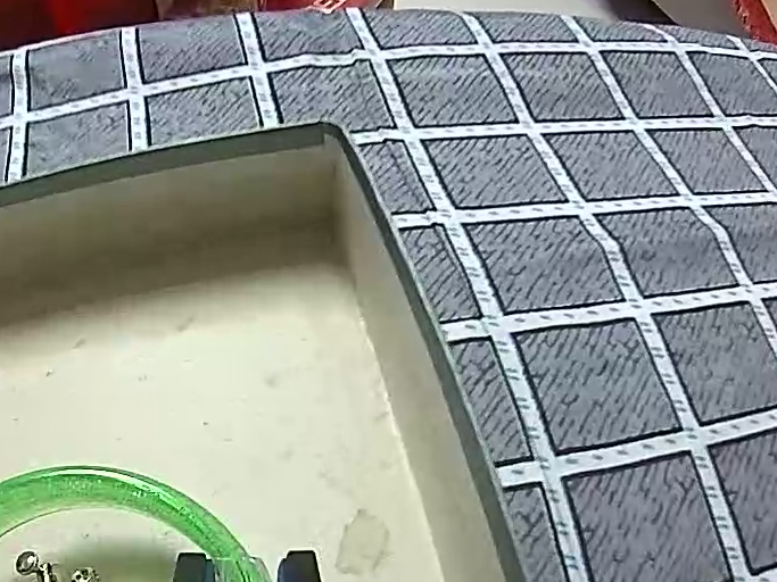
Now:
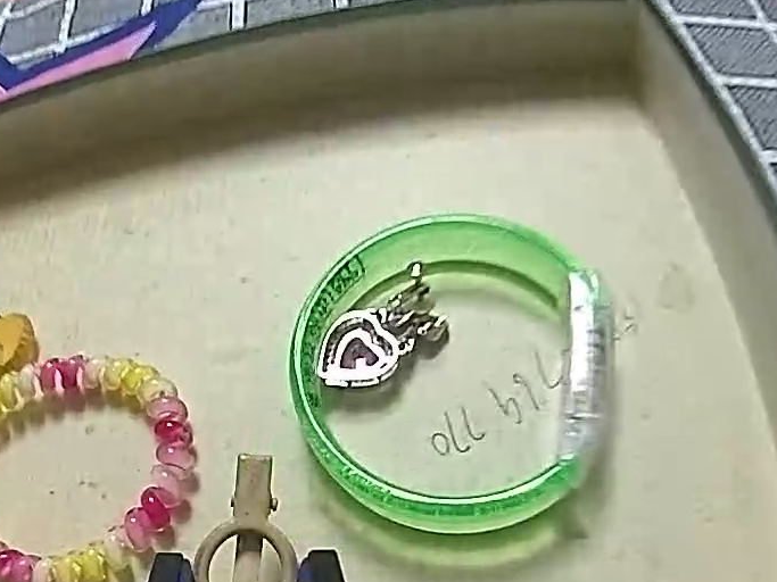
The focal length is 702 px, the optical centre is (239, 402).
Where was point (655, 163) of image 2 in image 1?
[354, 358]
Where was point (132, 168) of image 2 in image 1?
out of view
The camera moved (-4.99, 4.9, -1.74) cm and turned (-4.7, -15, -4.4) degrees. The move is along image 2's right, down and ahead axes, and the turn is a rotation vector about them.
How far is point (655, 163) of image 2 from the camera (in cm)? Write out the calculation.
Same point in image 1: (354, 358)
Lens distortion: too large to triangulate
Depth ≈ 16.7 cm
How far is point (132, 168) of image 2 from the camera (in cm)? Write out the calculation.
Same point in image 1: out of view, so can't triangulate
Depth ≈ 22.1 cm
